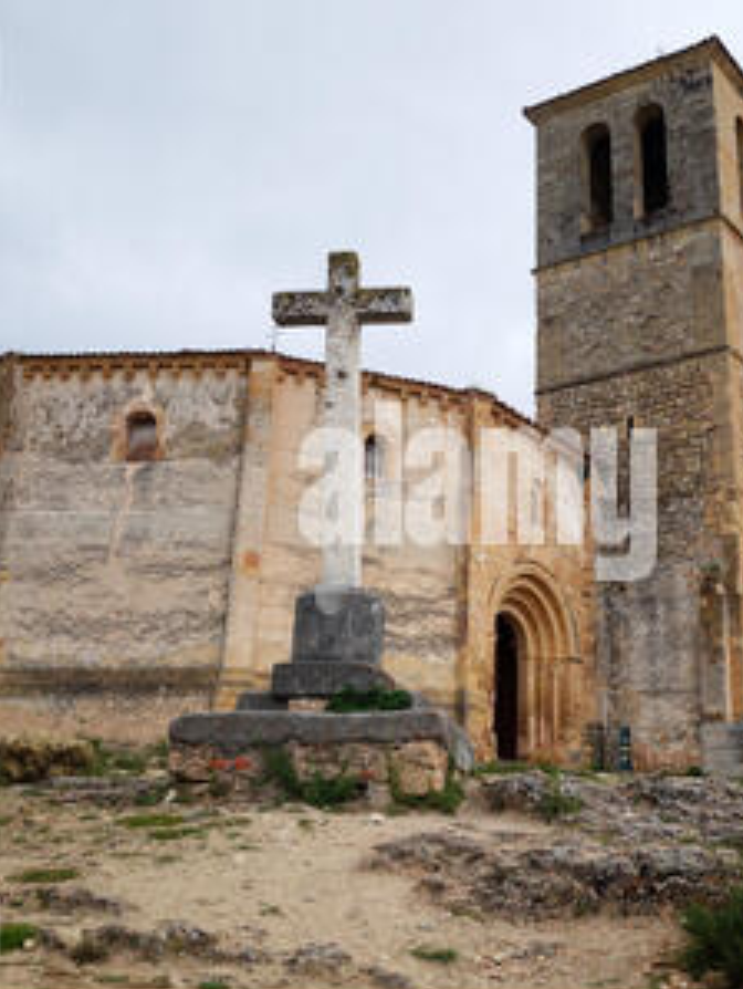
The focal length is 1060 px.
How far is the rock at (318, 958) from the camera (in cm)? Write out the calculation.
Edge pixels: (285, 960), (352, 960)
Physical size ≈ 33.8 cm
Size in pixels = 352 - 285 = 67 px
Distance = focal length * physical size / size in pixels = 1060 * 33.8 / 67 = 534.7 cm
